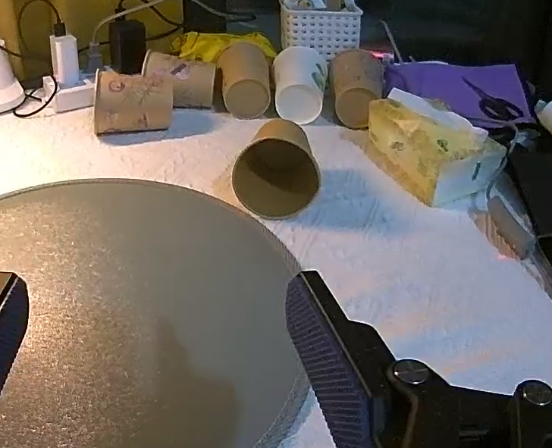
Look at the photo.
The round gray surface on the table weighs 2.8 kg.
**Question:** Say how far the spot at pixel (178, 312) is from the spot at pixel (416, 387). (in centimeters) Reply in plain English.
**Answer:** distance from the spot at pixel (178, 312) to the spot at pixel (416, 387) is roughly 23.0 cm

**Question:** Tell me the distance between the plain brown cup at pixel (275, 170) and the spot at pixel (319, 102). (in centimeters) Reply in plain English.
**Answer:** The plain brown cup at pixel (275, 170) and the spot at pixel (319, 102) sit about 14.6 cm from each other.

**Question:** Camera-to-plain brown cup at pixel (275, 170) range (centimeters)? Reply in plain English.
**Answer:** From the viewpoint of this photo, the plain brown cup at pixel (275, 170) is 40.6 cm away.

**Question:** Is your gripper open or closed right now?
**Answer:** It is open

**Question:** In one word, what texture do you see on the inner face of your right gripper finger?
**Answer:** Ridged

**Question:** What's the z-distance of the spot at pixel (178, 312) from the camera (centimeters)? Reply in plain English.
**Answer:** From where the picture was taken, the spot at pixel (178, 312) is about 29.2 cm away.

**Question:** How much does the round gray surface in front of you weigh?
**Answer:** 2.8 kg

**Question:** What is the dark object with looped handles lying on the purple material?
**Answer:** A pair of scissors

